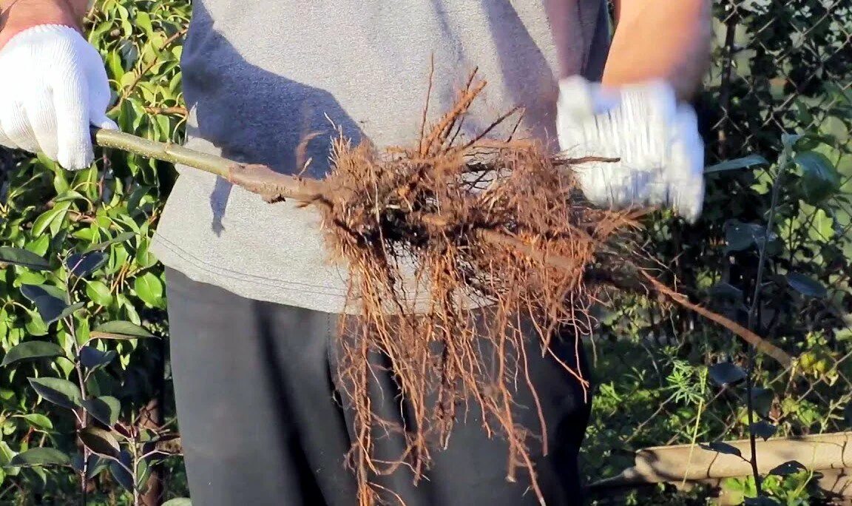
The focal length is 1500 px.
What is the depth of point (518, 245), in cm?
115.2
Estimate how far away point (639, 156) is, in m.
1.19
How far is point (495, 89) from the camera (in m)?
1.27
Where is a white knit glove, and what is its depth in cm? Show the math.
Pixel: (637, 145)
Edges: (560, 94), (702, 194)
Apparent span = √((702 − 560)² + (194 − 94)²) = 174 px
True span ≈ 14.0 cm
Depth = focal length × true span ÷ apparent span = 1500 × 14.0 ÷ 174 = 120.7 cm
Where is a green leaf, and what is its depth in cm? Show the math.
Pixel: (737, 164)
Edges: (704, 170), (766, 159)
Apparent span = √((766 − 704)² + (170 − 159)²) = 63 px
True span ≈ 6.6 cm
Depth = focal length × true span ÷ apparent span = 1500 × 6.6 ÷ 63 = 157.1 cm
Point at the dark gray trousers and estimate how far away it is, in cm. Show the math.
Pixel: (309, 426)
Edges: (177, 382), (575, 467)
Apparent span = √((575 − 177)² + (467 − 382)²) = 407 px
True span ≈ 36.7 cm
Depth = focal length × true span ÷ apparent span = 1500 × 36.7 ÷ 407 = 135.3 cm
